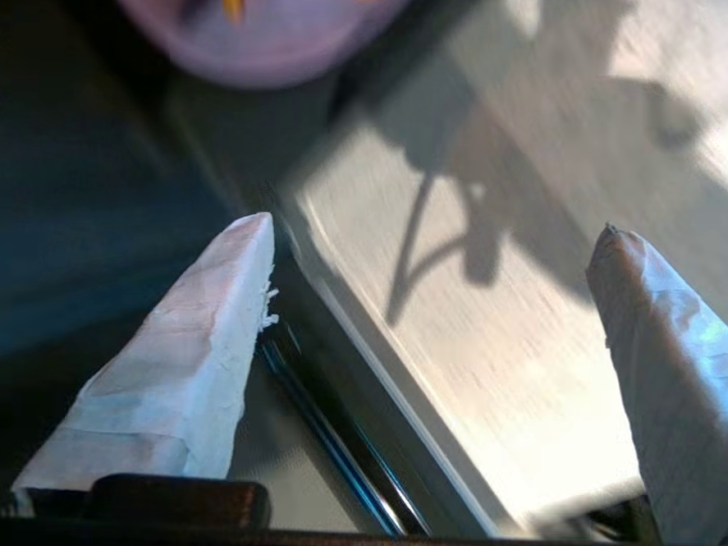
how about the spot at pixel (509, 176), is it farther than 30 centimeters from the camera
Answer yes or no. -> No
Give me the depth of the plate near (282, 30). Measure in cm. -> Approximately 24.1 centimeters
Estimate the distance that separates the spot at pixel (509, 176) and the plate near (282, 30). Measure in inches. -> Approximately 5.0 inches
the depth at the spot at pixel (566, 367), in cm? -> Approximately 26.5 centimeters
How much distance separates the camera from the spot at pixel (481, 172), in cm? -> Approximately 26.0 centimeters
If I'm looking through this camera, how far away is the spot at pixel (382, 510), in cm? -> Approximately 34.8 centimeters
